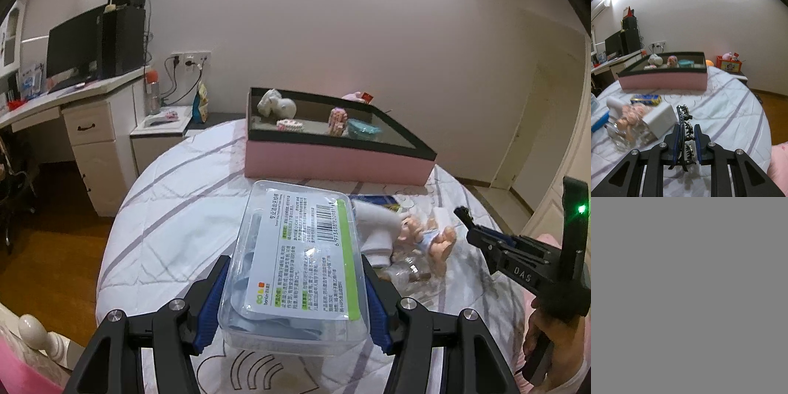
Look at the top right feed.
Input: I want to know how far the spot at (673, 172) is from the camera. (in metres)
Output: 0.093 m
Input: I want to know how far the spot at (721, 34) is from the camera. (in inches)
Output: 40.5 in
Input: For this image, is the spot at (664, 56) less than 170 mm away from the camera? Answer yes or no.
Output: no
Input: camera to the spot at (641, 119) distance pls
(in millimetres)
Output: 129 mm
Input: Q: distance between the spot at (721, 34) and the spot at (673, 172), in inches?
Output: 56.9 in
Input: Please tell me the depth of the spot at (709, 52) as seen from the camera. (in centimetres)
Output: 122.6 cm
